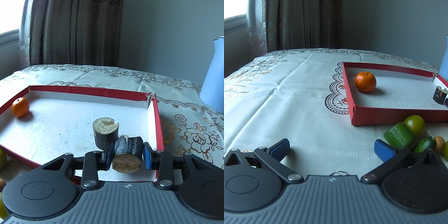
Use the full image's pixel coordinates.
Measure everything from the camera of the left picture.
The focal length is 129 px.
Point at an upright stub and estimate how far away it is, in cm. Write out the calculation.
Position in the image: (105, 133)
Endpoints: (93, 135), (118, 131)
Size in pixels = √((118 - 93)² + (135 - 131)²) = 25 px
Physical size ≈ 3.2 cm
Depth = focal length × physical size / size in pixels = 129 × 3.2 / 25 = 16.5 cm
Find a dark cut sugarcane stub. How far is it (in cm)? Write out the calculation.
Position in the image: (127, 157)
Endpoints: (113, 153), (142, 156)
Size in pixels = √((142 - 113)² + (156 - 153)²) = 29 px
Physical size ≈ 2.6 cm
Depth = focal length × physical size / size in pixels = 129 × 2.6 / 29 = 11.6 cm
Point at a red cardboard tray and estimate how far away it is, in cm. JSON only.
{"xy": [156, 124], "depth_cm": 19.3}
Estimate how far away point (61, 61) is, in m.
0.76
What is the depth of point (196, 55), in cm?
78.6
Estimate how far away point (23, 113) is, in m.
0.20
